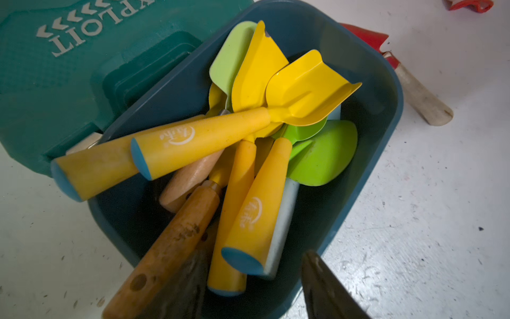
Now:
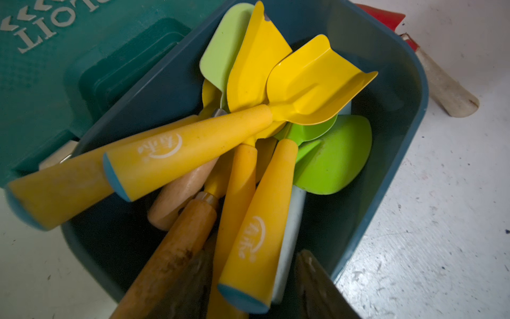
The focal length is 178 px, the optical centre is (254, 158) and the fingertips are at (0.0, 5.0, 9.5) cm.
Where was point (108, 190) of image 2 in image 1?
[132, 170]
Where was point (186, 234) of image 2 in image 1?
[194, 212]
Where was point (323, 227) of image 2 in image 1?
[313, 215]
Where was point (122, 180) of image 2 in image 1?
[147, 160]
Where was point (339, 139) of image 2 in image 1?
[328, 140]
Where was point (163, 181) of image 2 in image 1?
[178, 165]
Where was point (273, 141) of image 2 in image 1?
[270, 140]
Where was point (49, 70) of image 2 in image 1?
[78, 72]
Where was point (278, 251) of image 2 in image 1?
[272, 229]
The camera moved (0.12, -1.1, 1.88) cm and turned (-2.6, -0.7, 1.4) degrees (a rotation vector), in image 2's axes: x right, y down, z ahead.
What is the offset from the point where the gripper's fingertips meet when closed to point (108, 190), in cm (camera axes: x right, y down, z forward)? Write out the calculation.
Match in image 1: (132, 170)
Lens distortion: small
Without the rotation = (132, 170) rotated by (2.6, 0.7, -1.4) degrees = (136, 165)
Shift in x = 136 - 108 = 28 px
Pixels from centre = 136 - 254 = -118 px
Depth = (focal length × move right - pixels from centre × move ahead) / shift = (178 × 0.12 - (-118) × 1.88) / 28 = (21.36 - (-221.84)) / 28 = 243.2 / 28 = 8.7 cm
Right of the camera ≈ -7.1 cm
Down from the camera ≈ 1.4 cm
From the fingertips = (right, down, depth) - fingertips = (-7.1, 1.4, 8.7) - (0.0, 5.0, 9.5) = (-7.1, -3.6, -0.8) cm
Between the fingers? no
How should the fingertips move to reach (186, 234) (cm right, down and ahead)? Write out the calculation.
Match in image 1: (194, 212)
Lens distortion: small
Without the rotation = (194, 212) rotated by (2.6, 0.7, -1.4) degrees = (198, 204)
Shift in y = 204 - 234 = -30 px
Pixels from centre = 204 - 158 = 46 px
Depth = (focal length × move down - pixels from centre × move ahead) / shift = (178 × (-1.1) - 46 × 1.88) / (-30) = (-195.8 - 86.48) / (-30) = -282.28 / (-30) = 9.4 cm
Right of the camera ≈ -3.6 cm
Down from the camera ≈ 3.7 cm
From the fingertips = (right, down, depth) - fingertips = (-3.6, 3.7, 9.4) - (0.0, 5.0, 9.5) = (-3.6, -1.3, -0.1) cm
Between the fingers? maybe
